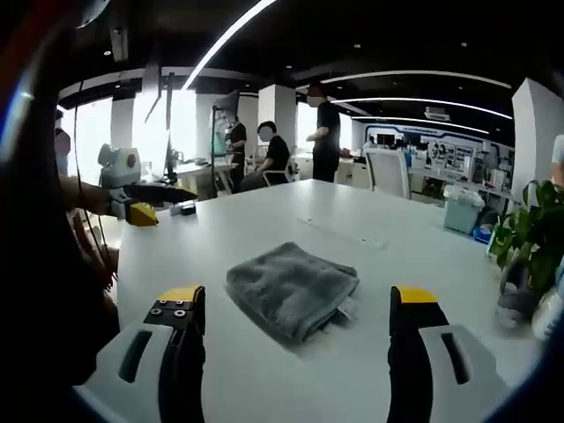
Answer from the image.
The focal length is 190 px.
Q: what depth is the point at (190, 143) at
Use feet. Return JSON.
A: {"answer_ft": 12.5}
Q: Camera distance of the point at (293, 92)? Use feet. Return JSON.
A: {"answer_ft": 14.2}
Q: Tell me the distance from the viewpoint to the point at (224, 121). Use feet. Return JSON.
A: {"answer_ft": 6.0}
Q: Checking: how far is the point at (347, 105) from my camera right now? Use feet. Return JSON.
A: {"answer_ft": 18.3}
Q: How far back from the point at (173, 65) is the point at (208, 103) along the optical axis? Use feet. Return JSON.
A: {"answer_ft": 5.4}
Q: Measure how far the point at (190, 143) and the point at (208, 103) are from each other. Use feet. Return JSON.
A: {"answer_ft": 3.8}
